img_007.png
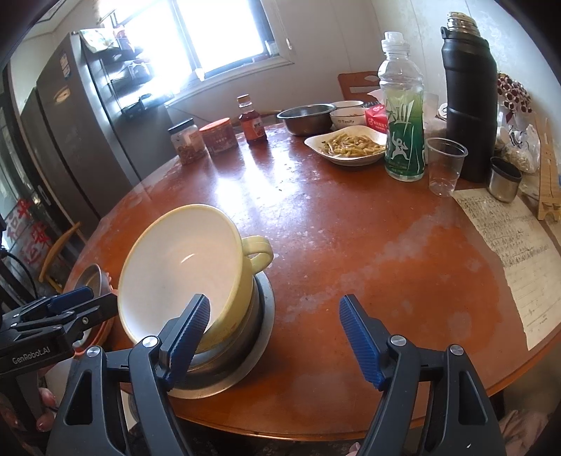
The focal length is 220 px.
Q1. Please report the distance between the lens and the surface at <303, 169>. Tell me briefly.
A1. Its depth is about 39.2 centimetres.

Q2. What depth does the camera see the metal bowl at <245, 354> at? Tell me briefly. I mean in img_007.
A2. It's 13.2 centimetres away.

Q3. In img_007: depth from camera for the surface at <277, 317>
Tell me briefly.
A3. Roughly 19.4 centimetres.

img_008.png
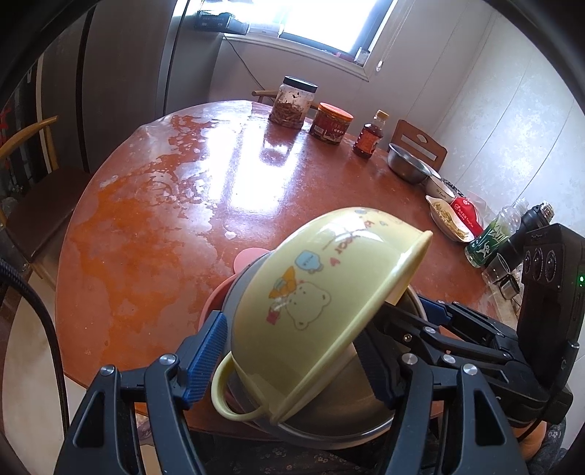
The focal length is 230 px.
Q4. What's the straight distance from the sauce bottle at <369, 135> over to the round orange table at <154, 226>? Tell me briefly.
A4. Straight line: 56.4 centimetres.

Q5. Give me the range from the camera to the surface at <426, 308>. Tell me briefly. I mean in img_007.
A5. The surface at <426, 308> sits about 15.5 centimetres away.

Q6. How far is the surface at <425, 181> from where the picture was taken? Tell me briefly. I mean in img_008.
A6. 60.0 centimetres or so.

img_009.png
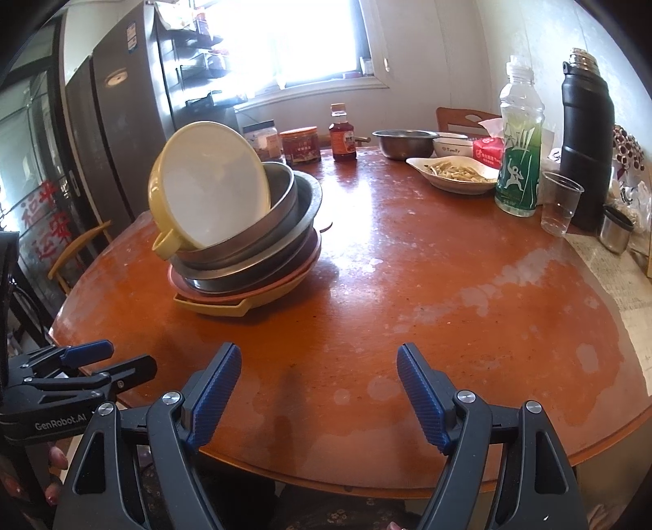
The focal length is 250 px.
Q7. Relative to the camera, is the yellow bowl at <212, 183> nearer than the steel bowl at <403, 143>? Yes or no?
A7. yes

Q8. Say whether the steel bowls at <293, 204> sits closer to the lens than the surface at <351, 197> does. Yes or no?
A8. yes

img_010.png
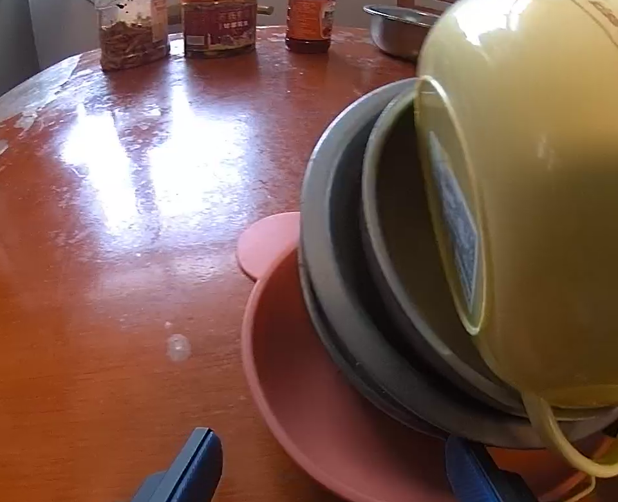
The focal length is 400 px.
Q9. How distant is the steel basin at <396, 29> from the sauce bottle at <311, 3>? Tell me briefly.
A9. It's about 11.7 centimetres.

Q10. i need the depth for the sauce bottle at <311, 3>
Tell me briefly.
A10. About 43.0 centimetres.

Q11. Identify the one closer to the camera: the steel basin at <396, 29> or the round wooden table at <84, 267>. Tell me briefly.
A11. The round wooden table is nearer.

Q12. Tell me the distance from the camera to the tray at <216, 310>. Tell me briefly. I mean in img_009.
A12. About 17.5 centimetres.

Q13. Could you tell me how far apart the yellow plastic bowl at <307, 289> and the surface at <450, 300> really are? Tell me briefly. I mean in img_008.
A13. Straight line: 36.5 centimetres.

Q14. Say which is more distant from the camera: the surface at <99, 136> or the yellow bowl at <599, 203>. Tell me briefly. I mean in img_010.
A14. the surface at <99, 136>

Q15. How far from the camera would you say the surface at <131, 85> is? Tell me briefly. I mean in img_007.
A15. Roughly 77.1 centimetres.

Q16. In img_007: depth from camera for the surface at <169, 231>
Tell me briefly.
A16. Roughly 16.3 centimetres from the viewpoint.

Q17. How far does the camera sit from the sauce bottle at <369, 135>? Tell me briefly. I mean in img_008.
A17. Depth: 52.2 centimetres.

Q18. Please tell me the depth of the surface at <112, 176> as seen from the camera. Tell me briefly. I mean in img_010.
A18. It's 25.2 centimetres away.

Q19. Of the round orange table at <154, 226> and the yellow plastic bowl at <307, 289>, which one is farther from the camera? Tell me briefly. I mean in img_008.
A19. the round orange table

